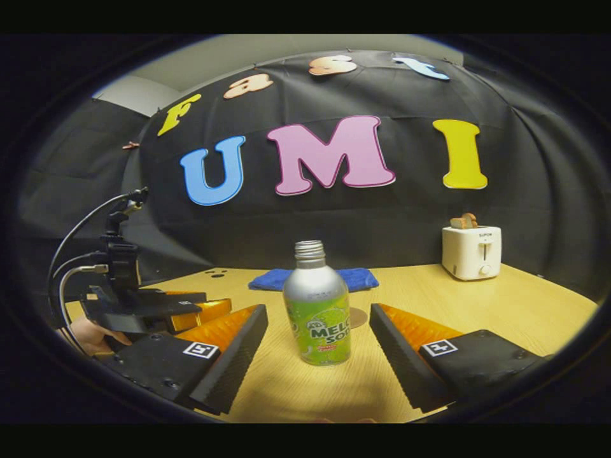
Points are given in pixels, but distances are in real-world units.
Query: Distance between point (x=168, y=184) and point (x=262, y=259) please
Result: 54.2cm
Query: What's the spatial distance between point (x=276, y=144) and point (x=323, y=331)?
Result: 60.1cm
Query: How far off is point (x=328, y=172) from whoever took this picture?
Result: 56.3cm
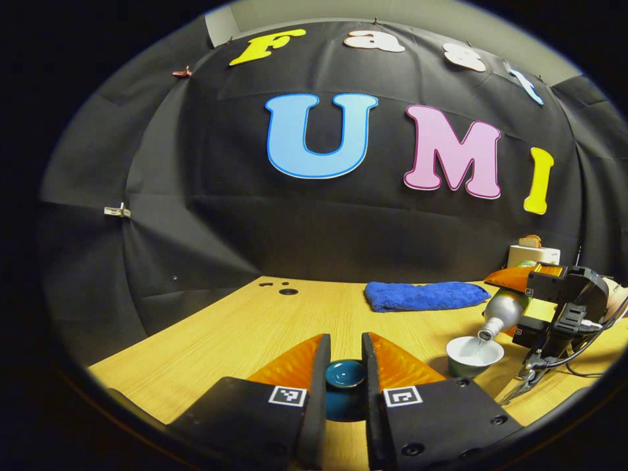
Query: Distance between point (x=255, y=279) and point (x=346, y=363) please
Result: 67.0cm
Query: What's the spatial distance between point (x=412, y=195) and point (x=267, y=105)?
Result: 55.2cm
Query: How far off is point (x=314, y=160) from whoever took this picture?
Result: 56.4cm
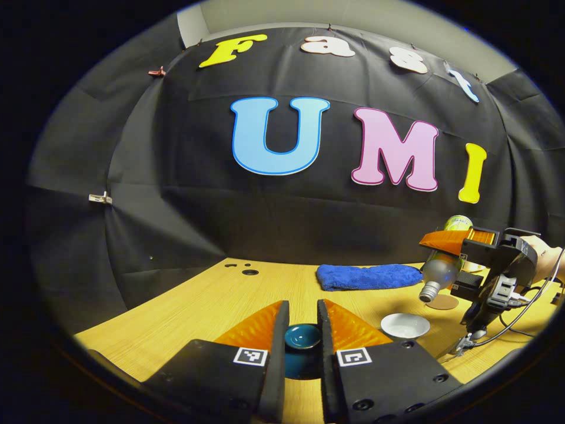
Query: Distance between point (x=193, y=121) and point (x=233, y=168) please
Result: 27.6cm
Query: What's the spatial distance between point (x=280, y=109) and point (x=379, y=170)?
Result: 42.0cm
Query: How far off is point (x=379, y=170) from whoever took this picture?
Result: 59.1cm
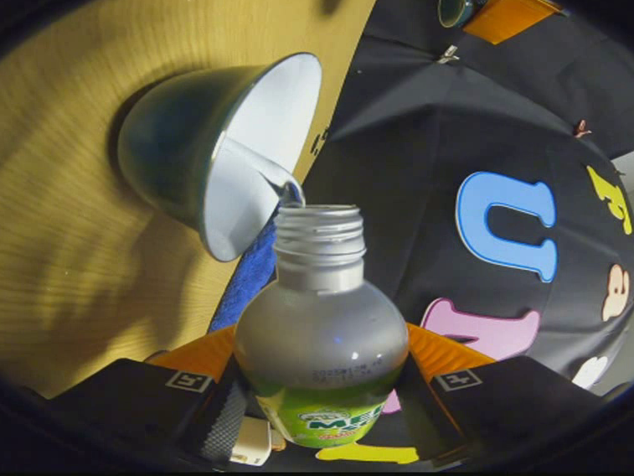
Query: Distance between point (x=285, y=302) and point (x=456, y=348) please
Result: 8.4cm
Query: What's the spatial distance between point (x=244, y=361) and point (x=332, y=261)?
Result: 6.0cm
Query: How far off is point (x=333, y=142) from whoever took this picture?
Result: 63.9cm
